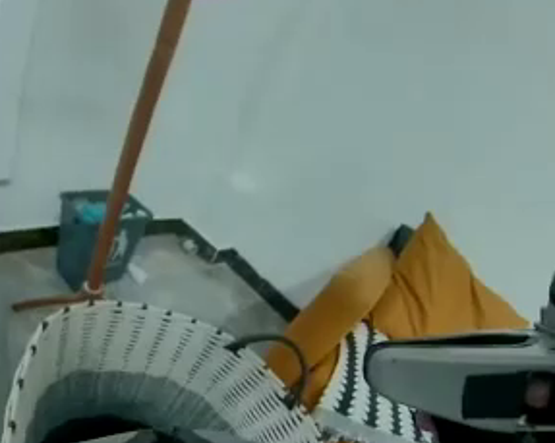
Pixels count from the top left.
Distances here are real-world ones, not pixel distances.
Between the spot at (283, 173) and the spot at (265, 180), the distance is 8.3 cm.
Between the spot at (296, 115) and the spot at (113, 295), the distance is 99.9 cm.
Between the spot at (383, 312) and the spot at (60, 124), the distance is 103.7 cm.
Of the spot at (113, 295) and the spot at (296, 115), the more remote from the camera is the spot at (296, 115).
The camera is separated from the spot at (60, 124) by 68.6 cm.
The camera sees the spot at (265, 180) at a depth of 132.6 cm.
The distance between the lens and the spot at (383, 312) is 80.7 cm.
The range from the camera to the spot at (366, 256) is 85.5 cm.
